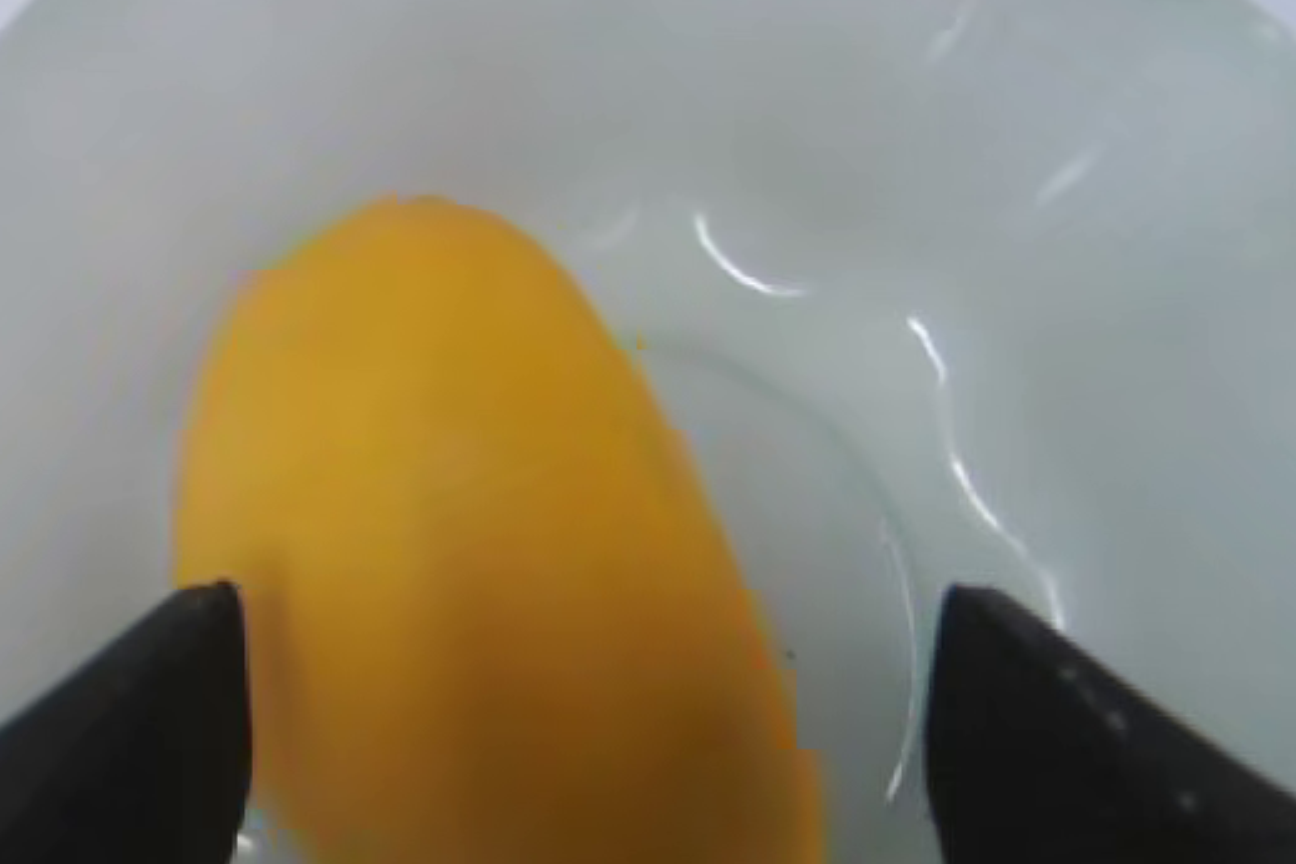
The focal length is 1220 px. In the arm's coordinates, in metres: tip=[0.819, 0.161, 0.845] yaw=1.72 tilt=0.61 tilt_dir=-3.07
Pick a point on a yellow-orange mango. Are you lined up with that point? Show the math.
Yellow-orange mango: pixel (483, 615)
Where the gripper would land if lowered vertically: (581, 708)
Error right in the picture ≈ -0.010 m
Error up in the picture ≈ 0.010 m
Picture right, in the arm's axes = (cos(yaw), sin(yaw)) = (cos(1.72), sin(1.72)) = (-0.149, 0.989)
Picture up, in the arm's axes = (-sin(yaw), cos(yaw)) = (-0.989, -0.149)
Move = error right × picture right + error up × picture up = -0.010 × (-0.149, 0.989) + 0.010 × (-0.989, -0.149) = (-0.008, -0.011) m
Goal = tip + move = (0.819, 0.161) + (-0.008, -0.011) = (0.811, 0.150) m
Length of the move = √((-0.008)² + (-0.011)²) = 0.014 m
Lined up (within 0.02 m)? 0.014 < 0.02, so yes
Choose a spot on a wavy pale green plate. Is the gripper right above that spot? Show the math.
Wavy pale green plate: pixel (1007, 166)
Where the gripper would land if lowered vertically: (581, 708)
Error right in the picture ≈ 0.059 m
Error up in the picture ≈ 0.070 m
Picture right, in the arm's axes = (cos(yaw), sin(yaw)) = (cos(1.72), sin(1.72)) = (-0.149, 0.989)
Picture up, in the arm's axes = (-sin(yaw), cos(yaw)) = (-0.989, -0.149)
Move = error right × picture right + error up × picture up = 0.059 × (-0.149, 0.989) + 0.070 × (-0.989, -0.149) = (-0.078, 0.048) m
Goal = tip + move = (0.819, 0.161) + (-0.078, 0.048) = (0.741, 0.209) m
Length of the move = √((-0.078)² + 0.048²) = 0.092 m
Lined up (within 0.02 m)? 0.092 ≥ 0.02, so no
